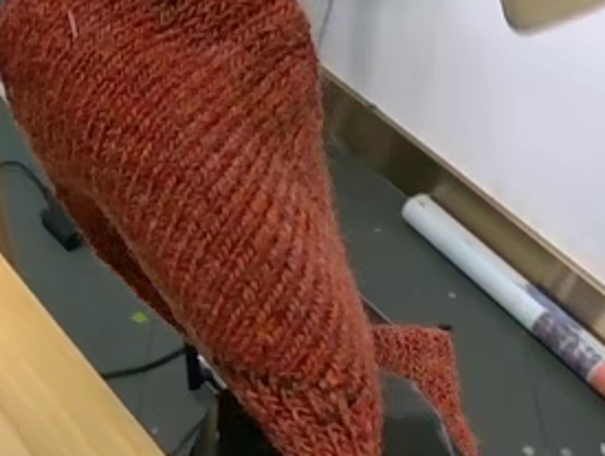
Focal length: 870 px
Checking: how far is the surface at column 245, row 115 from my camera right now?
It's 3.3 inches away.
Please estimate how far the surface at column 256, row 298 lies from the surface at column 502, row 225.
Best guess: 46.4 inches.
In this image, which is closer: the surface at column 504, row 272 or the surface at column 256, row 298?
It looks like the surface at column 256, row 298 is nearer.
Guess how far the surface at column 95, row 9 is from the lens.
3.3 inches.
Depth estimate for the surface at column 64, row 51, please.
The depth is 3.2 inches.
What's the z-distance of the surface at column 229, row 223 from the camera?
3.0 inches from the camera.
